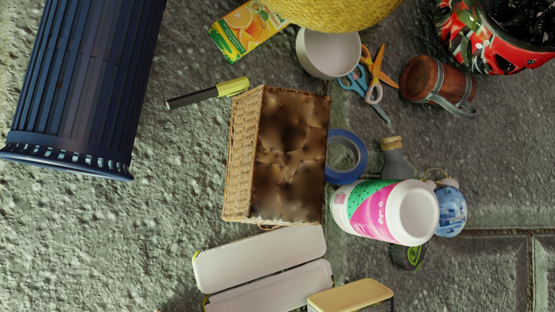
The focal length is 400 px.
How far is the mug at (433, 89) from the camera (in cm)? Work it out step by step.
Opposite edges: (401, 73), (474, 96)
Real size across the view: about 13.3 cm
Size in pixels = sqrt((474 - 401)^2 + (96 - 73)^2) = 77 px
Depth = focal length * real size / size in pixels = 400 * 13.3 / 77 = 69.1 cm
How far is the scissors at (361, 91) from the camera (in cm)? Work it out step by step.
Opposite edges: (350, 71), (389, 123)
Real size across the view: about 11.1 cm
Size in pixels = sqrt((389 - 350)^2 + (123 - 71)^2) = 65 px
Depth = focal length * real size / size in pixels = 400 * 11.1 / 65 = 68.3 cm
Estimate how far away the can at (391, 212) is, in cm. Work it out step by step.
Opposite edges: (330, 211), (439, 211)
Real size across the view: about 16.1 cm
Size in pixels = 439 - 330 = 109 px
Depth = focal length * real size / size in pixels = 400 * 16.1 / 109 = 59.1 cm
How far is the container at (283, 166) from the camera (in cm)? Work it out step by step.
Opposite edges: (268, 85), (268, 229)
Real size across the view: about 20.3 cm
Size in pixels = 229 - 85 = 144 px
Depth = focal length * real size / size in pixels = 400 * 20.3 / 144 = 56.4 cm
